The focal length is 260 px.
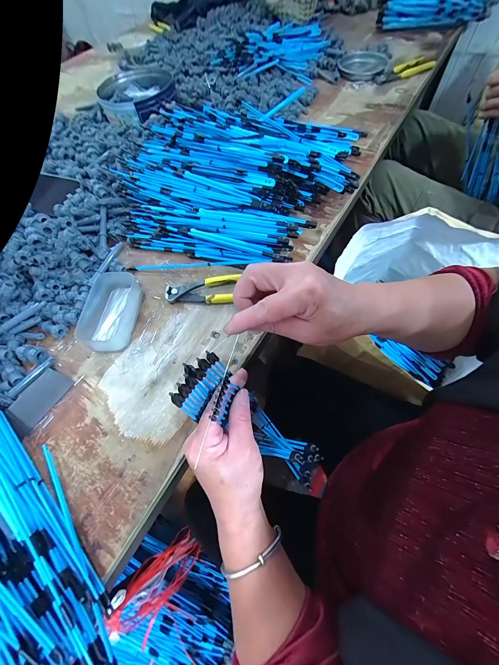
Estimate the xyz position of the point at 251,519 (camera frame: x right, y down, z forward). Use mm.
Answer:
(2, 157, 221)

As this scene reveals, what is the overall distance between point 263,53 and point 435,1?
1.910 feet

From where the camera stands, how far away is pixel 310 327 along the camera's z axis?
0.21 meters

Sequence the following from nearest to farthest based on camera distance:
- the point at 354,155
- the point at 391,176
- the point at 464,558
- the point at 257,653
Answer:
the point at 464,558 → the point at 257,653 → the point at 354,155 → the point at 391,176

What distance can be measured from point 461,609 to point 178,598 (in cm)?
62.9

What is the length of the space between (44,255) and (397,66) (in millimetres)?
975

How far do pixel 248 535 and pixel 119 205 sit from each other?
56.1 cm

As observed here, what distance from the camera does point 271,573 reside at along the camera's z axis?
0.680 feet

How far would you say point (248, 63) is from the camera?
772 millimetres

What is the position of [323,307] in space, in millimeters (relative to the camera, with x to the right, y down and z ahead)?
(54, -18, 194)

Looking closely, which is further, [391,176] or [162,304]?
[391,176]

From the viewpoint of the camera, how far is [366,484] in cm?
27.6

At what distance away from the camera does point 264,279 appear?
0.682ft

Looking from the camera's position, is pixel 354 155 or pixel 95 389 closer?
pixel 95 389

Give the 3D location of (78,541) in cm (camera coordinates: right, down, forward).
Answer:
(-17.7, 21.7, 27.2)

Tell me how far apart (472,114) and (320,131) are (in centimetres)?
61.4

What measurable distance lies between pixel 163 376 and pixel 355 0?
177.5cm

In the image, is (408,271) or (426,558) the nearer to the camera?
(426,558)

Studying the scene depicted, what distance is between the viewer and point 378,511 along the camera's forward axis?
8.51 inches

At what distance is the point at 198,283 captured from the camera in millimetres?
410

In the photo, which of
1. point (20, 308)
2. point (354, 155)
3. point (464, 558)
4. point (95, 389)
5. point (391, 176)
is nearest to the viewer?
point (464, 558)

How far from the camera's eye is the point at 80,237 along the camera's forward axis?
1.393ft

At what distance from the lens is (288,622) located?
198 mm
